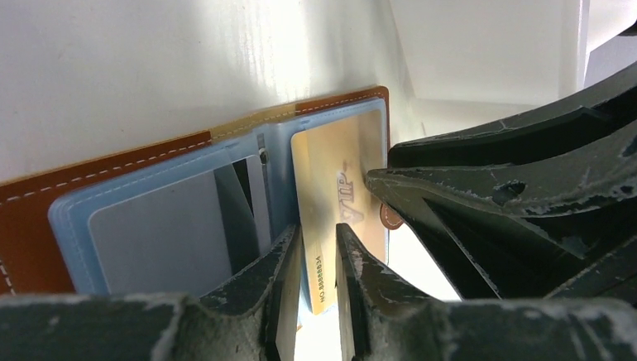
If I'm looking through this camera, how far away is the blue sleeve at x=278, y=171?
approximately 13.0 cm
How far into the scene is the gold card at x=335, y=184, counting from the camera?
approximately 15.1 cm
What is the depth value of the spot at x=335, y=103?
approximately 15.4 cm
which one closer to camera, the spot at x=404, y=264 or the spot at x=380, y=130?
the spot at x=380, y=130
